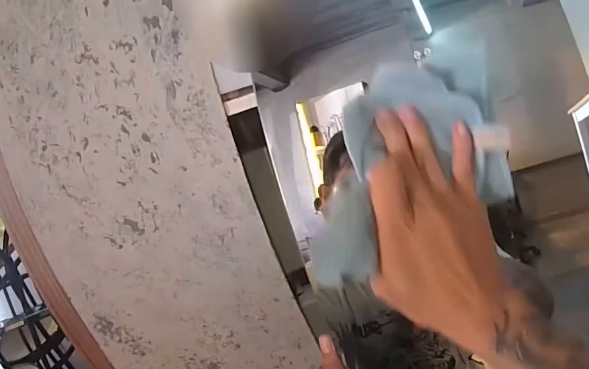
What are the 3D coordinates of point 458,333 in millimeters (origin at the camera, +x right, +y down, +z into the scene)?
(110, 107, 261)

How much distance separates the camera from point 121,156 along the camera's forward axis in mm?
472

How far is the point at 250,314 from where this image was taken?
562 millimetres

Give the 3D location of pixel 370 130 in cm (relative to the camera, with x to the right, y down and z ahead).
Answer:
(6.1, -4.4, 33.1)

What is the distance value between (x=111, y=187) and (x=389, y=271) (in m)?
0.362

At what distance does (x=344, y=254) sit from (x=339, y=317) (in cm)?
53.9

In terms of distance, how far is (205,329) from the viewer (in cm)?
55.6

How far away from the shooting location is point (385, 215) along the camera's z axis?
28.7 cm

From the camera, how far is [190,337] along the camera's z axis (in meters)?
0.555

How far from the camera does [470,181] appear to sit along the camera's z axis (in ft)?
0.989

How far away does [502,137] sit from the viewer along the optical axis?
303 mm

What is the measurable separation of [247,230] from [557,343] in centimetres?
38.6

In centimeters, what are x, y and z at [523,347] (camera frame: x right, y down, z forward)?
(15.1, 11.7, 23.7)

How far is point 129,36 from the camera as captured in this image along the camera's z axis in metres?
0.436

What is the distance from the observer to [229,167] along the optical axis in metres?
0.498
